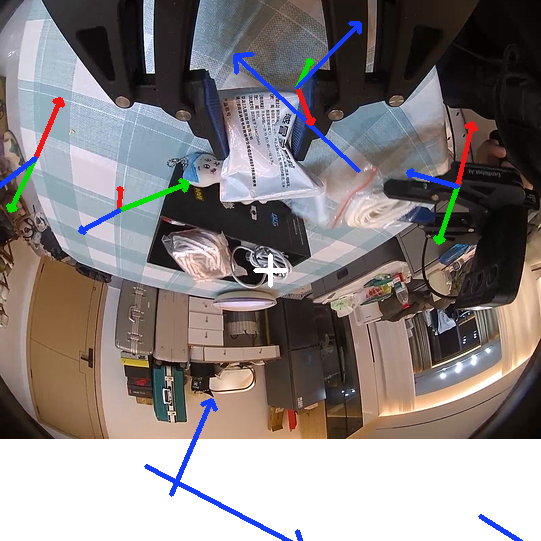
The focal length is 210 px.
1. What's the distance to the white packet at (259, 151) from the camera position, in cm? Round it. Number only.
11
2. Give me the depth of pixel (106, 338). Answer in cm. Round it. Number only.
132
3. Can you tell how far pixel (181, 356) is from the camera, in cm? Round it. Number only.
133
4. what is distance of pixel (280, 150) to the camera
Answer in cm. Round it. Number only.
11
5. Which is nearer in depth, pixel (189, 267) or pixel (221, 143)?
pixel (221, 143)
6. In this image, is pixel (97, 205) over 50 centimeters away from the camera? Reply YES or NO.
NO.
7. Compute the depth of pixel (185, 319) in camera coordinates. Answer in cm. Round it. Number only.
157
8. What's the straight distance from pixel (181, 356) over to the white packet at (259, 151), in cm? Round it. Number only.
192
